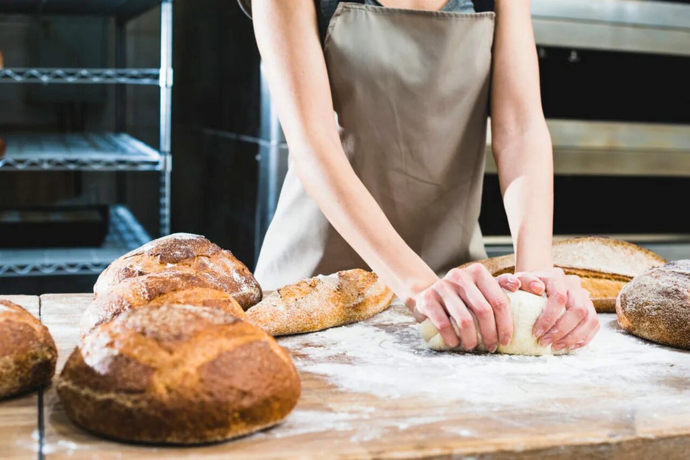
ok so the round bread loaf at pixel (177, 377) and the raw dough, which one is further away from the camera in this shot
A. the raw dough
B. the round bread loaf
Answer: A.
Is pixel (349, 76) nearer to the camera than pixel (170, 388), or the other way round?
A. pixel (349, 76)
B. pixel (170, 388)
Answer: B.
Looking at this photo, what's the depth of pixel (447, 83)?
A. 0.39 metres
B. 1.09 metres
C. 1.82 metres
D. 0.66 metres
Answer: C.
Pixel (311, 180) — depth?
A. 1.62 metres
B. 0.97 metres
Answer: A.
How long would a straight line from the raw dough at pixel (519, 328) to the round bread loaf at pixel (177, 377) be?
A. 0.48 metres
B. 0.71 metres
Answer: A.
